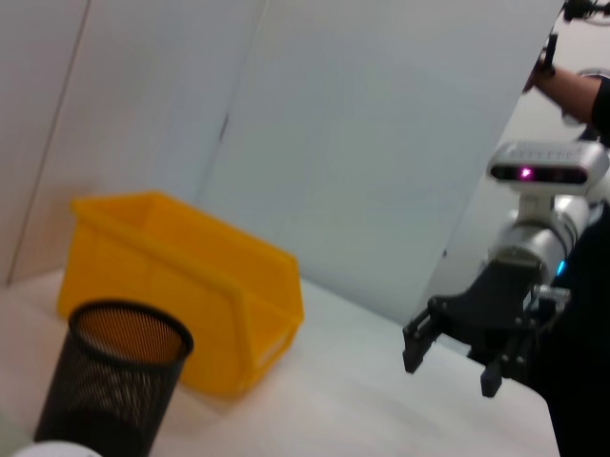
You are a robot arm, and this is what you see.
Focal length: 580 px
Q: How far away from the viewer does the surface at (196, 248) sit (mm)? No need to be exact. Digits only.
A: 640
Q: Give me the range from the camera to the surface at (455, 300). Use mm. No need to be exact. Digits only.
A: 535
Q: which of the surface at (112, 134) and the surface at (341, 244) does the camera see from farther away
A: surface at (341, 244)
Q: Give me the depth of the surface at (410, 271). Use mm. No need to be exact. Digits only.
A: 919
Q: Could you estimate how far the surface at (120, 424) is from the camera (mm)? No need to be exact. Digits only.
A: 367
Q: Estimate the real-world distance between the surface at (112, 134) and the surface at (455, 300). Use mm. No need to be exact. Digits only.
A: 402
